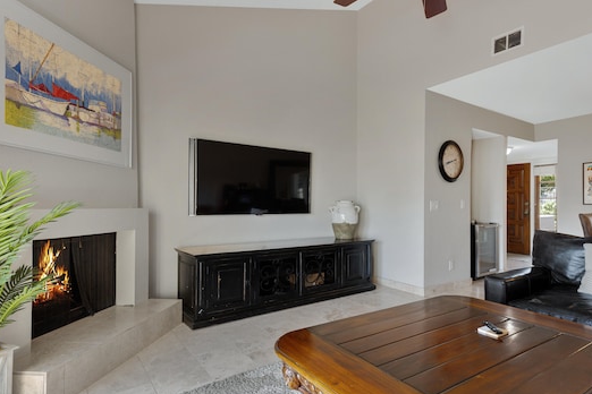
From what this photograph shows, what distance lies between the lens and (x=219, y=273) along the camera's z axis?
123 inches

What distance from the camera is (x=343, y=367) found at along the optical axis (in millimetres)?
1306

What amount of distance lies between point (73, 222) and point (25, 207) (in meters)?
0.70

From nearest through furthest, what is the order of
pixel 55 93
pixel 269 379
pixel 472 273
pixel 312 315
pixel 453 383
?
pixel 453 383 → pixel 269 379 → pixel 55 93 → pixel 312 315 → pixel 472 273

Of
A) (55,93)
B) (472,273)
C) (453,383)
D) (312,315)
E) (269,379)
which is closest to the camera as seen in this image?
(453,383)

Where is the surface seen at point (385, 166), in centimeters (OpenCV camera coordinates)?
(117, -39, 441)

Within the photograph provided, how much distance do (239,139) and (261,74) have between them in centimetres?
86

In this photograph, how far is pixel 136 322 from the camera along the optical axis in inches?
102

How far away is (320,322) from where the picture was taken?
3.17m

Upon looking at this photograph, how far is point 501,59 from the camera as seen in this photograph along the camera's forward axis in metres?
3.15

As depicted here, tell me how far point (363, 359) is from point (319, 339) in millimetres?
265

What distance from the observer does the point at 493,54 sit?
3.21 m

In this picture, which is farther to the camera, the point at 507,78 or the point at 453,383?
the point at 507,78

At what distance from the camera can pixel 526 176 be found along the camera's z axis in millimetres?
7042

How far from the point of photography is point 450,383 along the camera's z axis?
116cm

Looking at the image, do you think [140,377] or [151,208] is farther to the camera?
[151,208]

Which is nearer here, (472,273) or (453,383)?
(453,383)

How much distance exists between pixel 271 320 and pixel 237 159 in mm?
1736

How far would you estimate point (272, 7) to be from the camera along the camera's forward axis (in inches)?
162

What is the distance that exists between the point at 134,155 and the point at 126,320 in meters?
1.50

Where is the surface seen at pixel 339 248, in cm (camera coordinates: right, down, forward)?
(52, 61, 397)

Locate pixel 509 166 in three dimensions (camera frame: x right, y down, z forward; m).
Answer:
(4.78, -0.67, 7.35)

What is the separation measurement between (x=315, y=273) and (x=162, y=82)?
256 centimetres
